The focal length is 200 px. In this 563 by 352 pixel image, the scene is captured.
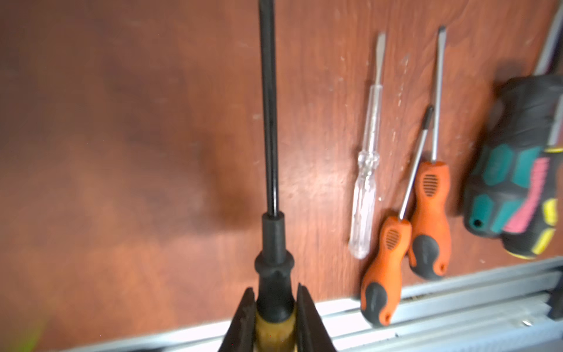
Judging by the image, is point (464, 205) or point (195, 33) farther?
point (464, 205)

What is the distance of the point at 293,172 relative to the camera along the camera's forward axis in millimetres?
129

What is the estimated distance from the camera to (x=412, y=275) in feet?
0.59

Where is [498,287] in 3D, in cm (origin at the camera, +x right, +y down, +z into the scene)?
(23.5, 10.7, 20.9)

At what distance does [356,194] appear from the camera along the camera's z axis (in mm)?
136

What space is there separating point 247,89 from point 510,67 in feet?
0.56

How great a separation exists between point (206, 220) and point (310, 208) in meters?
0.07

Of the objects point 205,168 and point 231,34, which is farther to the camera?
point 205,168

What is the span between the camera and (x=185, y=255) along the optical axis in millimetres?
136

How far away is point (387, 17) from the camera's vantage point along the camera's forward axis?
0.354ft

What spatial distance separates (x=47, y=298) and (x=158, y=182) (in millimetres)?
108

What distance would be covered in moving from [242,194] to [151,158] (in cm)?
5.6

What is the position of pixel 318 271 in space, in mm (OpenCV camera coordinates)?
(34, 70, 161)

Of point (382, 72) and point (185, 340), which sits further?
point (185, 340)

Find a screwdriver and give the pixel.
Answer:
[269, 122]

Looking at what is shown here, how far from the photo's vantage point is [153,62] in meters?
0.10

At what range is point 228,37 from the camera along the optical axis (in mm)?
100

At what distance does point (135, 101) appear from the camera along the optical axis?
0.10 m
